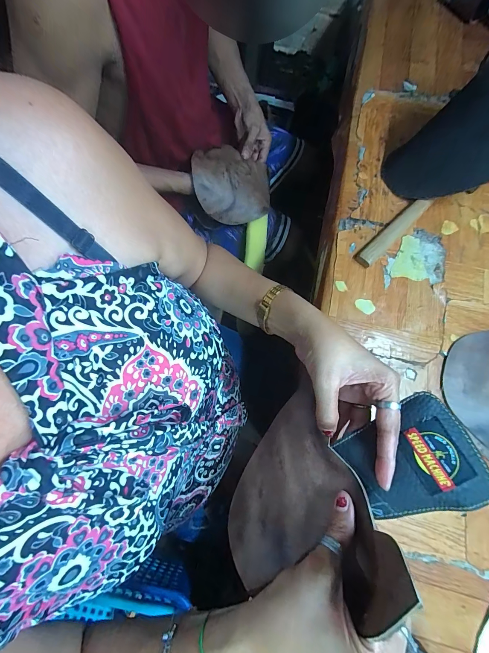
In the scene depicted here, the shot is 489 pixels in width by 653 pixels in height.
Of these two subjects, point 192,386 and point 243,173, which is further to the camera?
point 243,173

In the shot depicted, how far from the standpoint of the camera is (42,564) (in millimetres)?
173

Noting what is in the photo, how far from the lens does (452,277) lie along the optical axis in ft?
1.405

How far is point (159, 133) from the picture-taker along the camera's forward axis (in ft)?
1.796

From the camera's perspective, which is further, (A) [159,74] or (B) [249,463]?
(A) [159,74]

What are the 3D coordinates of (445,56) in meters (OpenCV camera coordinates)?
(0.396, -0.534, 0.585)

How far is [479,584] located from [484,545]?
0.129 feet

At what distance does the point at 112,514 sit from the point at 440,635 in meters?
0.378

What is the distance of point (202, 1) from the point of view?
1.324 ft

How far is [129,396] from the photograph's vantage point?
212 mm

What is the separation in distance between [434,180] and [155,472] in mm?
519

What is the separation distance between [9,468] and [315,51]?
136.5 centimetres

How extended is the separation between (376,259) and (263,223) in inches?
11.96

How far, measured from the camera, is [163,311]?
0.769 ft

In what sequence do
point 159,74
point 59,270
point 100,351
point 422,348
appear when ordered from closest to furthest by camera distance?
1. point 59,270
2. point 100,351
3. point 422,348
4. point 159,74

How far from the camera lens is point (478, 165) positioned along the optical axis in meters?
0.391

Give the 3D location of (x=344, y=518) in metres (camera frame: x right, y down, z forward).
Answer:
(0.080, 0.154, 0.233)

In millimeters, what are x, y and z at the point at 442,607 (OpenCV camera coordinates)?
(215, 305, 318)

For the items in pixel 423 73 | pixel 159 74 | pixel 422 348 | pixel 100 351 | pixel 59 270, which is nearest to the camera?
pixel 59 270

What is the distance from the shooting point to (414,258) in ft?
1.443

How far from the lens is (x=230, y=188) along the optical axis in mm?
610

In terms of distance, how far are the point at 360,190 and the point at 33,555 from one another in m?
0.570

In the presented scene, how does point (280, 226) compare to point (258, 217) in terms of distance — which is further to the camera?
point (280, 226)
